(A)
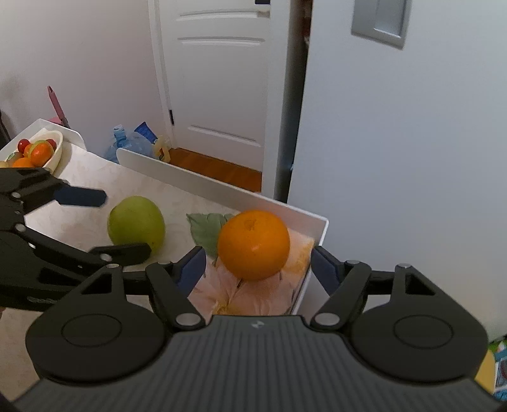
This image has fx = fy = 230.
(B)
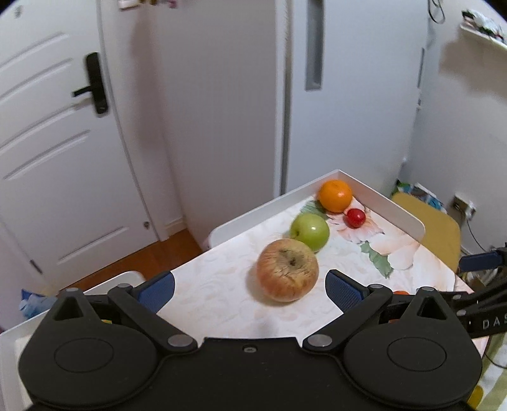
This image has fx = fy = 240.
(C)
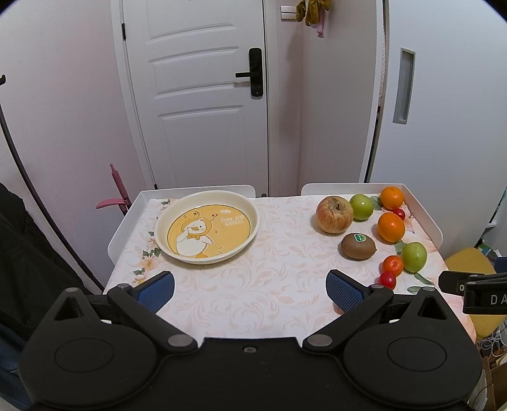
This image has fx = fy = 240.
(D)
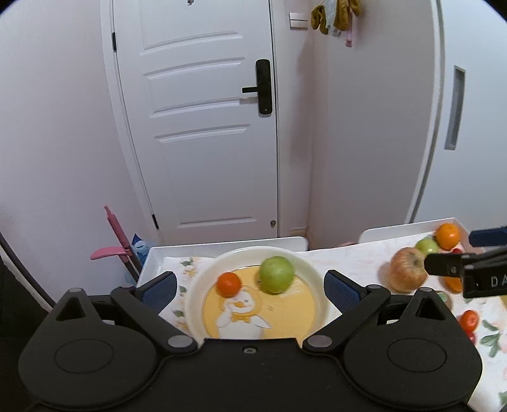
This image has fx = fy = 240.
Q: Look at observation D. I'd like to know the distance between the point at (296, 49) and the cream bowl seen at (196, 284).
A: Measured point to point, the point at (296, 49) and the cream bowl seen at (196, 284) are 108.2 centimeters apart.
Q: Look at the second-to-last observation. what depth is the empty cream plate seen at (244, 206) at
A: The distance from the camera to the empty cream plate seen at (244, 206) comes out to 47.7 centimeters.
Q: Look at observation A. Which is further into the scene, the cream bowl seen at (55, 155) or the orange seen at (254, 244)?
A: Between the orange seen at (254, 244) and the cream bowl seen at (55, 155), the one that lies farther from the camera is the cream bowl.
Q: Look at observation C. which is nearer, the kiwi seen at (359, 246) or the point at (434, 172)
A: Out of the kiwi seen at (359, 246) and the point at (434, 172), closest to the camera is the kiwi seen at (359, 246).
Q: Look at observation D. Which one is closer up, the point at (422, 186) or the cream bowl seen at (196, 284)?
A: Comparing how far the point at (422, 186) and the cream bowl seen at (196, 284) are from the camera, the nearer is the cream bowl seen at (196, 284).
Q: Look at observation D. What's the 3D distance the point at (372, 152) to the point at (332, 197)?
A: The point at (332, 197) lies at a distance from the point at (372, 152) of about 39.4 centimeters.
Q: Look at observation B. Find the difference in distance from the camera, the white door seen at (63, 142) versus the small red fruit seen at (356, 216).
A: The distance from the camera to the white door seen at (63, 142) minus the distance to the small red fruit seen at (356, 216) comes out to 38.1 centimeters.
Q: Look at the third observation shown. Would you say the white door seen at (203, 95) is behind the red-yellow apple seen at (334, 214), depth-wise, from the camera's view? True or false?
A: true
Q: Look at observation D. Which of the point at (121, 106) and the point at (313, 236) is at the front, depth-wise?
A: From the camera's viewpoint, the closer of the point at (121, 106) and the point at (313, 236) is the point at (121, 106).
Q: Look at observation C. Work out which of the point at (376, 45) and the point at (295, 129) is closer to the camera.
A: From the camera's viewpoint, the closer of the point at (376, 45) and the point at (295, 129) is the point at (376, 45).
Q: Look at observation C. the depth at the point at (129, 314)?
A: The range from the camera to the point at (129, 314) is 7.0 centimeters.
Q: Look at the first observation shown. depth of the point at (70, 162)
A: Looking through the camera, the point at (70, 162) is about 29.4 centimeters away.
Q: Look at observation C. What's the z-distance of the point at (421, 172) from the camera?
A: The scene depth at the point at (421, 172) is 56.3 centimeters.
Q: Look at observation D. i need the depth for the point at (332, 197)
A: By my estimate, the point at (332, 197) is 98.6 centimeters from the camera.
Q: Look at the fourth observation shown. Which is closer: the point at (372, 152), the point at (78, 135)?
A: Out of the point at (372, 152) and the point at (78, 135), closest to the camera is the point at (372, 152).
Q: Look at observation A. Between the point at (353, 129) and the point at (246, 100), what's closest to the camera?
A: Of the point at (353, 129) and the point at (246, 100), the lower depth value goes to the point at (353, 129).
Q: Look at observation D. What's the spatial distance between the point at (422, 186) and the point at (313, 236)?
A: The distance separating the point at (422, 186) and the point at (313, 236) is roughly 92.9 centimeters.
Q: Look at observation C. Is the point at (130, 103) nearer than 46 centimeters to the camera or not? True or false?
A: false
